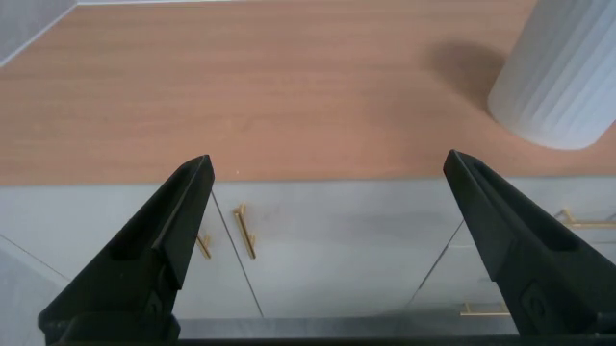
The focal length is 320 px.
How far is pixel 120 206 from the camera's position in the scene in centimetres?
43.3

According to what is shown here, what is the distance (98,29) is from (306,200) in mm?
626

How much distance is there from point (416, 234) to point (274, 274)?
319 millimetres

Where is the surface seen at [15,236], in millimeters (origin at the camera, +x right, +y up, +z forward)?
(-483, -101, 508)

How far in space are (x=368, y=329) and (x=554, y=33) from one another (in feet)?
3.154

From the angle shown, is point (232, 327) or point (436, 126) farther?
point (232, 327)

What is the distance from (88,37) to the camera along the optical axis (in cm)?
65.4

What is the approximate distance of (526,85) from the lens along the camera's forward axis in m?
0.401

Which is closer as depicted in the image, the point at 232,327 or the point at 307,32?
the point at 307,32

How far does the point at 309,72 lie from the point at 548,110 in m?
0.359

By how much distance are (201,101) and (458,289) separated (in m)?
0.803

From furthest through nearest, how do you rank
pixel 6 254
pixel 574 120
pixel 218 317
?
pixel 218 317 > pixel 6 254 > pixel 574 120

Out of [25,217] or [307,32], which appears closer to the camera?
[25,217]

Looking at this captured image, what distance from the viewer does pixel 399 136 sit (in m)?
0.441

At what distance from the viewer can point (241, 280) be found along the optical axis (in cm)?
70.8

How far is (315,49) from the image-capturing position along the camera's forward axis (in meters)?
0.611

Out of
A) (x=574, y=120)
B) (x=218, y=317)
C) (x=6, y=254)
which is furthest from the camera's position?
(x=218, y=317)

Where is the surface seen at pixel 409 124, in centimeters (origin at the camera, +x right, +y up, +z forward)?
(15.2, 7.7, 46.1)

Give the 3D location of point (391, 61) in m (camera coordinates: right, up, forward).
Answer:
(0.158, 0.215, 0.582)

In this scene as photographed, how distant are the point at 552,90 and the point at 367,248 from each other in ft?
1.241

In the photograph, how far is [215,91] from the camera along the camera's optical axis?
51.5cm

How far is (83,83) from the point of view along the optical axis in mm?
538

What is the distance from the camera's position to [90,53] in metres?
0.607
